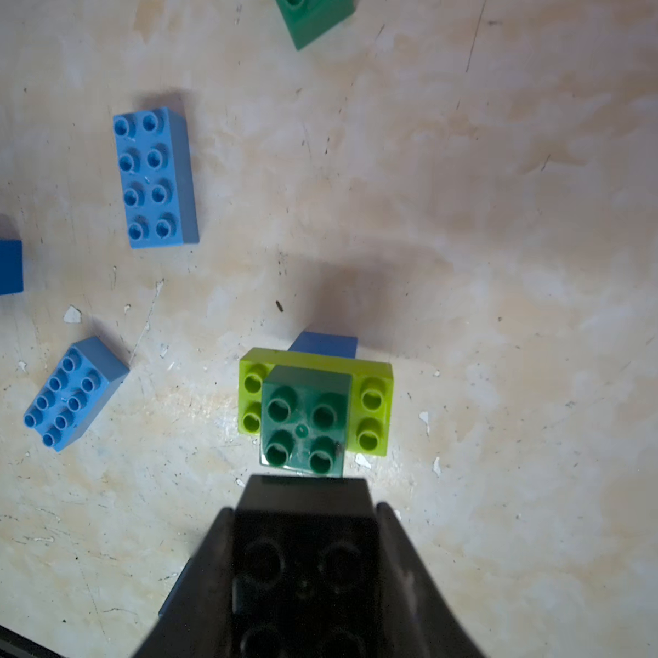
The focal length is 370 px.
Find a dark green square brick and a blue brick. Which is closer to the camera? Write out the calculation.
Dark green square brick: at (307, 396), depth ≈ 13.4 cm
Blue brick: at (88, 375), depth ≈ 21.5 cm
Comparison: 13.4 < 21.5
Closer: dark green square brick
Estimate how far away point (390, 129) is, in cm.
18.4
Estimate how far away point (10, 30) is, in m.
0.214
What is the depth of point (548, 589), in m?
0.206
